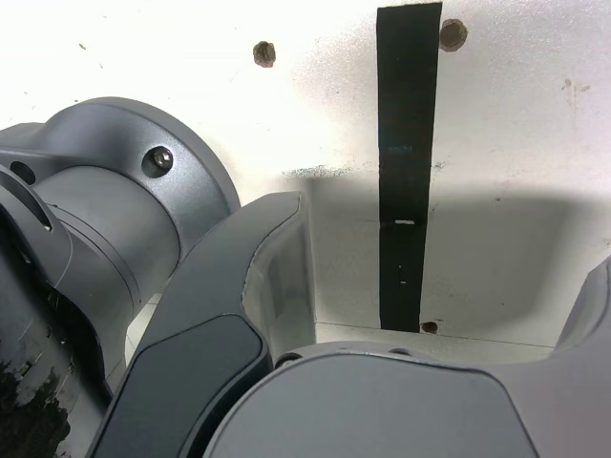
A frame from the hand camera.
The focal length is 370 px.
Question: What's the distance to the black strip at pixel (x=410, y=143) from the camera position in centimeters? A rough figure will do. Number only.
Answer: 14

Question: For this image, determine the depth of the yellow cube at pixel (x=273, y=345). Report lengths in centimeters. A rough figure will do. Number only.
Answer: Not visible.

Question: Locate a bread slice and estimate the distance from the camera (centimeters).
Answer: Not in frame.

